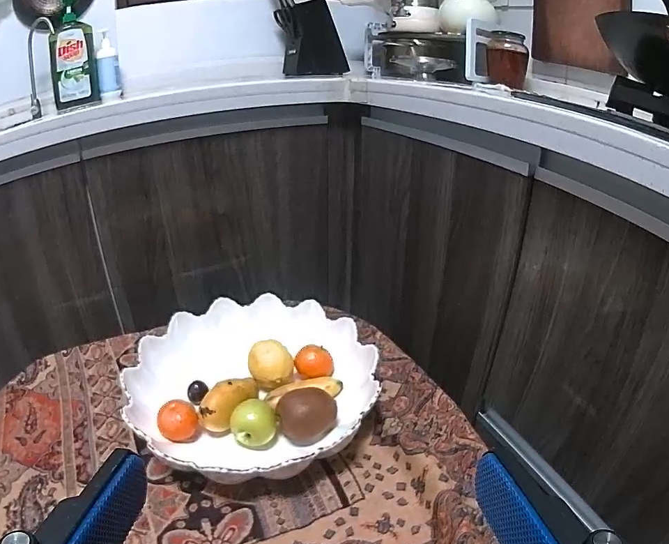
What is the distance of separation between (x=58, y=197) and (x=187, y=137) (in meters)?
0.216

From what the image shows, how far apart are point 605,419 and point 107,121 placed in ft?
2.358

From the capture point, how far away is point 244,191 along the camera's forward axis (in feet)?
2.259

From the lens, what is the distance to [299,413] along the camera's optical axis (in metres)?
0.410

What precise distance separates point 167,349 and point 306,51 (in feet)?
2.939

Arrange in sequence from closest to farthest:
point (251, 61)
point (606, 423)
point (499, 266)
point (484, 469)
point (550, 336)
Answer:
point (484, 469) < point (606, 423) < point (550, 336) < point (499, 266) < point (251, 61)

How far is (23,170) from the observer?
497 millimetres

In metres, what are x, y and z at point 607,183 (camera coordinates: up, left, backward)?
(0.088, -0.248, -0.330)

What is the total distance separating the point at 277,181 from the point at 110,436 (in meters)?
0.473

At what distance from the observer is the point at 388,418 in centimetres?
43.7

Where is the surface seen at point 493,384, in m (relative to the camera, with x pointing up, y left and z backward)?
(-0.144, -0.213, -0.528)

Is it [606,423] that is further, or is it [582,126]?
[606,423]

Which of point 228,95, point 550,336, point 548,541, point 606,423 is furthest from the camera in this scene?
point 228,95

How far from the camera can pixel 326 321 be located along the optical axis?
21.37 inches

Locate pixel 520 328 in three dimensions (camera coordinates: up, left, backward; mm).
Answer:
(-60, -219, -468)

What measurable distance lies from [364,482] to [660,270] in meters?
0.343

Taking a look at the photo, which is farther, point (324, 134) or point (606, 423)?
point (324, 134)

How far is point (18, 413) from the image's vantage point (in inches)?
16.96

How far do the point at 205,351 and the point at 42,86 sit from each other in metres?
0.865

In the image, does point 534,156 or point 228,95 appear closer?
point 534,156

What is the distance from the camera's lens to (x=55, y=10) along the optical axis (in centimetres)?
73.7

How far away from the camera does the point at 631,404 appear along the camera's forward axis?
1.094 ft

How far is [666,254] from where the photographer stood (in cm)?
28.5
